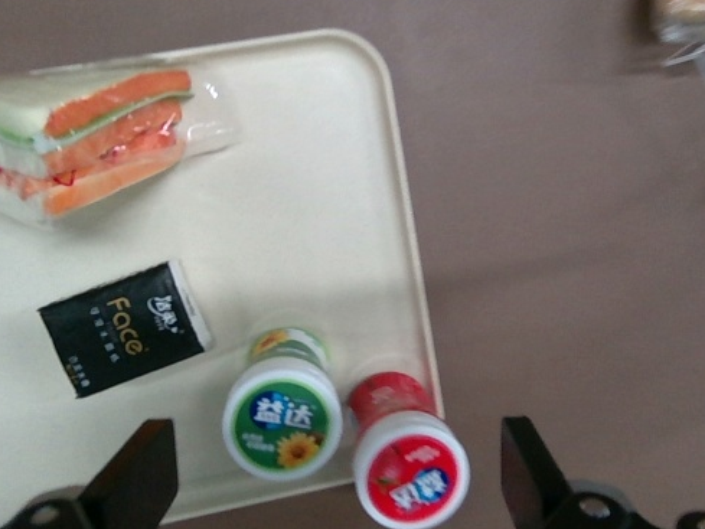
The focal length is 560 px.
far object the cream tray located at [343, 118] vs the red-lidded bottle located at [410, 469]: the cream tray
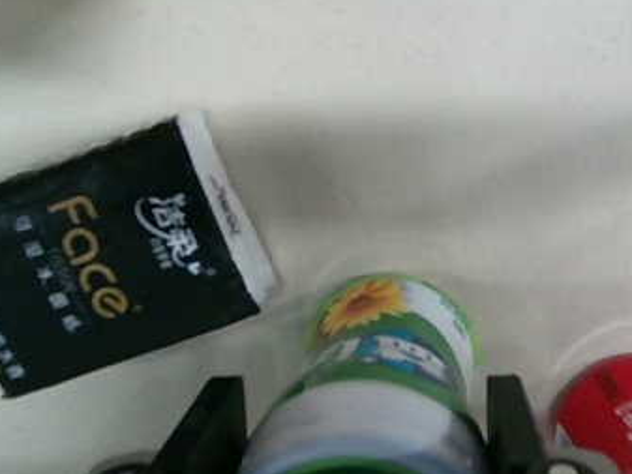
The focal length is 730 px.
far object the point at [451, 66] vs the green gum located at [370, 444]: the point at [451, 66]
